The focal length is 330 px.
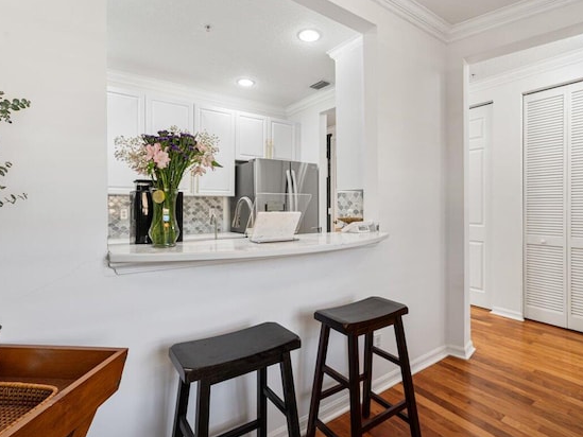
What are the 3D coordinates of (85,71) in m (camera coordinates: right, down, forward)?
(-0.72, -0.51, 1.20)

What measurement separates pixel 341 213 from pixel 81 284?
1.70m

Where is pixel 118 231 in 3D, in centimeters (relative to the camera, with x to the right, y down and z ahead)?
(-178, 14, 354)

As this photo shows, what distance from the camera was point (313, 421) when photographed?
1615mm

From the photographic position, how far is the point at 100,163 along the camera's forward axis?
4.05 feet

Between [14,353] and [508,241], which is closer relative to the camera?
[14,353]

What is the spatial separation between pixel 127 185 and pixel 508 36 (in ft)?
11.4

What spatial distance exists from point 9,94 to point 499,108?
405cm

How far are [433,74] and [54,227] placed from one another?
264 cm

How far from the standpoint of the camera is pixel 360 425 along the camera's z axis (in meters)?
1.45

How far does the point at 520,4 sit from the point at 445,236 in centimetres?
171

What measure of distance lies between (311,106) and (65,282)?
3498mm

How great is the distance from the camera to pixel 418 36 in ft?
7.99

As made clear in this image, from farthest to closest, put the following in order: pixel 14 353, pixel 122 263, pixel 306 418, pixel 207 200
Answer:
pixel 207 200 > pixel 306 418 > pixel 122 263 > pixel 14 353

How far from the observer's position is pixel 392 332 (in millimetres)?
2275

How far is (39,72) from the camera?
113 centimetres

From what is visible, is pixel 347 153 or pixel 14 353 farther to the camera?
pixel 347 153

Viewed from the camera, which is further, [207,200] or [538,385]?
[207,200]

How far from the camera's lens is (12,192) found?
3.60 feet

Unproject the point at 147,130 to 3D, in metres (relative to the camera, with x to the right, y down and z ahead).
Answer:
(-1.44, -0.88, 3.41)

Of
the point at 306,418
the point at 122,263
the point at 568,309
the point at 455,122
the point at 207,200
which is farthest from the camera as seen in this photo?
the point at 207,200

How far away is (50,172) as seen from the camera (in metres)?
1.15

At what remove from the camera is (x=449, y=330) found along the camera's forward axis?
8.77ft
